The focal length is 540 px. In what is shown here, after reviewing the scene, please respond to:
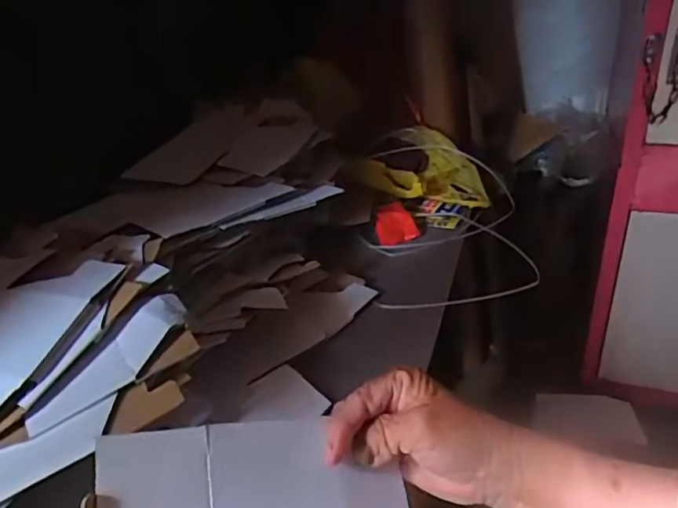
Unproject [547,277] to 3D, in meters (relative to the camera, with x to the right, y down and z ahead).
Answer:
(0.516, 0.059, 1.345)

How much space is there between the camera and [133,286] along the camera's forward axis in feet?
1.593

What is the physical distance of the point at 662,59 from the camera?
2.931 feet

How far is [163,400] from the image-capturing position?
16.02 inches

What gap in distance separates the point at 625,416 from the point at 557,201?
0.497 metres

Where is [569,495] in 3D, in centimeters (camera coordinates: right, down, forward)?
(13.2, 13.8, 31.1)

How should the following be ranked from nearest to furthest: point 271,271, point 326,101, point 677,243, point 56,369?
1. point 56,369
2. point 271,271
3. point 677,243
4. point 326,101

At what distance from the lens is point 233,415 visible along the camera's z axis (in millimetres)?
515

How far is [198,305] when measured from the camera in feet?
1.827

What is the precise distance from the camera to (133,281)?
0.493 metres

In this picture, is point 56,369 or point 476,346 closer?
point 56,369

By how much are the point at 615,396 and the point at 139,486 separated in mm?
1192

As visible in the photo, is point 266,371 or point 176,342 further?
point 266,371

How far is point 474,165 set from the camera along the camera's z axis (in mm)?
951

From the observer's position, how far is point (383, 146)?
3.293 feet

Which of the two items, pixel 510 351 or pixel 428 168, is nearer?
pixel 428 168

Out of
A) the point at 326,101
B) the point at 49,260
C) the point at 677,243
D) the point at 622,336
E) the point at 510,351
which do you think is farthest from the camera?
the point at 510,351

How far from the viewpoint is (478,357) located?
1.391 meters

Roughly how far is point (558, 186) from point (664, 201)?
0.294 m

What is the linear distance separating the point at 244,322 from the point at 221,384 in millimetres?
68

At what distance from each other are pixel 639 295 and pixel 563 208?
1.021 ft

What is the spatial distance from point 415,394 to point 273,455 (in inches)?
3.65

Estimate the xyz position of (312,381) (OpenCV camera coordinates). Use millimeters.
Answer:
(-27, 133, 567)
